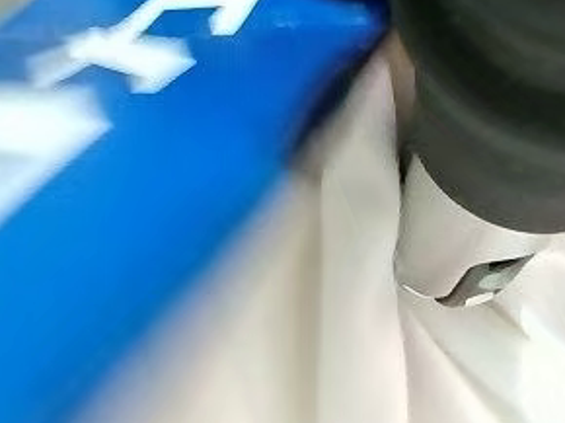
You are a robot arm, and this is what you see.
Who's farther from the camera here, the point at x=121, y=336 or the point at x=558, y=8? Answer: the point at x=121, y=336
How far off is the point at x=26, y=295 from the point at x=121, y=336 (cm)? Round it. Say it as you would aloud. Answer: two centimetres
Distance of the point at x=26, y=295 from the lens (cm)? Round it. Say it as you would aloud. Answer: eleven centimetres
What's the as-the-crow-flies distance from the point at x=558, y=8 to the point at x=45, y=400 (cm)? Round it. Say it as you would aloud. Answer: ten centimetres
depth from camera for the point at x=45, y=400
Use cm. Round it. Say it as you would aloud. Answer: eleven centimetres
